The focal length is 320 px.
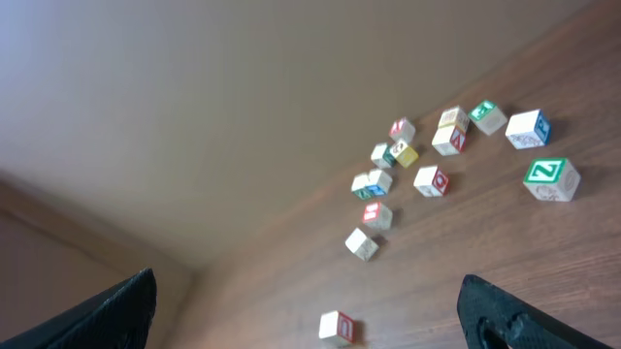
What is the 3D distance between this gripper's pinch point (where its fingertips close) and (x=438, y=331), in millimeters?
287

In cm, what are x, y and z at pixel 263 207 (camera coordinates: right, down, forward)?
(-11.5, 9.0, 82.6)

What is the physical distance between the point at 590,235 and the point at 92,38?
779 millimetres

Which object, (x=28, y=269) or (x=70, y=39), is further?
(x=28, y=269)

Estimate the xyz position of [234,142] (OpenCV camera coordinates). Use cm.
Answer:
(-16.1, -7.0, 69.5)

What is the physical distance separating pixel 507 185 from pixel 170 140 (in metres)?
0.66

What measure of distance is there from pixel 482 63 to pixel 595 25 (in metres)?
0.14

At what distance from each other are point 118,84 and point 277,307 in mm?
546

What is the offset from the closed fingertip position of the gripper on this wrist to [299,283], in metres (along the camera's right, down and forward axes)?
(-0.014, 0.163, 0.472)

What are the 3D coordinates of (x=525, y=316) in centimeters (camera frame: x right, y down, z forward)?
(4.7, 3.1, 6.7)

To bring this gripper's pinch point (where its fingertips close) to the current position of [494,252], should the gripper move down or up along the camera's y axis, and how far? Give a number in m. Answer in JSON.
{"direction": "down", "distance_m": 0.046}

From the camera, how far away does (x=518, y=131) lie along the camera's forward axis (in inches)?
14.02

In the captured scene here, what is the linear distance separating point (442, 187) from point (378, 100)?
0.22 meters

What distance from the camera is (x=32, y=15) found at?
57.0 cm

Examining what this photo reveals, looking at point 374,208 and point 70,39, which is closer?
point 374,208

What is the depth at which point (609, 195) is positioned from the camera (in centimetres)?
27.2

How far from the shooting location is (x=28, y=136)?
766mm

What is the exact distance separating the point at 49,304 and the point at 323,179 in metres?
0.79

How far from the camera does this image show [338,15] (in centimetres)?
49.5

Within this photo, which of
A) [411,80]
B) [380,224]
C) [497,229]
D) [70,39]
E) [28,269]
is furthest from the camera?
[28,269]

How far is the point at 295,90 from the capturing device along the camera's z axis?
0.59 metres

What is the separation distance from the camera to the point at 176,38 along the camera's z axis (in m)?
0.56

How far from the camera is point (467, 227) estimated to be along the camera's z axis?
1.201 ft

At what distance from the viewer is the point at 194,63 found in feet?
1.93

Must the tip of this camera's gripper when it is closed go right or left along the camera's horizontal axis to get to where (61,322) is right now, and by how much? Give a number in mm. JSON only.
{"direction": "left", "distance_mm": 50}

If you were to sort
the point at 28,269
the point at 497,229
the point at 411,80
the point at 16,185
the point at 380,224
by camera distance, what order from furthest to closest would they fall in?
1. the point at 16,185
2. the point at 28,269
3. the point at 411,80
4. the point at 380,224
5. the point at 497,229

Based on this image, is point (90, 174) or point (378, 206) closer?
point (378, 206)
